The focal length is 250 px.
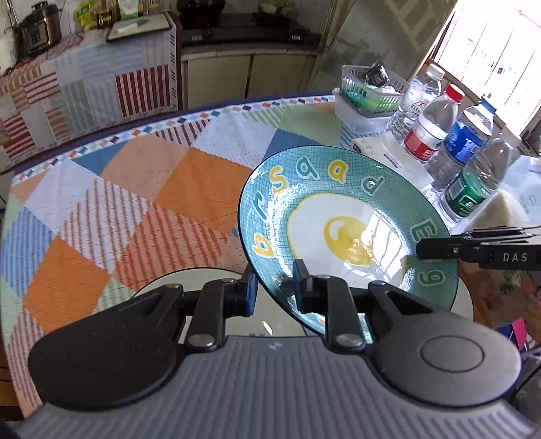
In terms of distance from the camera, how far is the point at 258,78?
1.220 m

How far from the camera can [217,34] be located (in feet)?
3.180

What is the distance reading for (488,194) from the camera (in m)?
0.284

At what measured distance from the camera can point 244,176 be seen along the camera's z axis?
39.0 cm

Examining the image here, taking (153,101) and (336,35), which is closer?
(336,35)

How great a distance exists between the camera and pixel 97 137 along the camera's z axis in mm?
390

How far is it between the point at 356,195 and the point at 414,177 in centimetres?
21.7

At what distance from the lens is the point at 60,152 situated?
35.4 cm

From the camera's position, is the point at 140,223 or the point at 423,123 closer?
the point at 140,223

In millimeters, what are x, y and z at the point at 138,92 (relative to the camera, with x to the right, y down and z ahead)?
(-624, -541, 957)

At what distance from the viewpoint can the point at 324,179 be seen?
230 mm

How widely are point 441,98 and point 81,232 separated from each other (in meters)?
0.601

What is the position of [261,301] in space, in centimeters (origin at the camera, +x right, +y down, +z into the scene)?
(-1.3, 10.0, 26.1)

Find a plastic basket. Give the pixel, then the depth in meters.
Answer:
[369, 91], 0.413 meters

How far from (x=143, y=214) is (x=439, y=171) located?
479mm

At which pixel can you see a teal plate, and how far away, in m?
[338,216], 0.213 m

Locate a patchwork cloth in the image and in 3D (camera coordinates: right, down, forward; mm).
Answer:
(135,203), at (-201, -9, 330)

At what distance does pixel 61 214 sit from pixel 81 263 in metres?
0.104

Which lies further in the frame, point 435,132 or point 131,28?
point 131,28

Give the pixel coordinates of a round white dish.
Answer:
(203, 280)

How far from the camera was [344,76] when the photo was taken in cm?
45.2
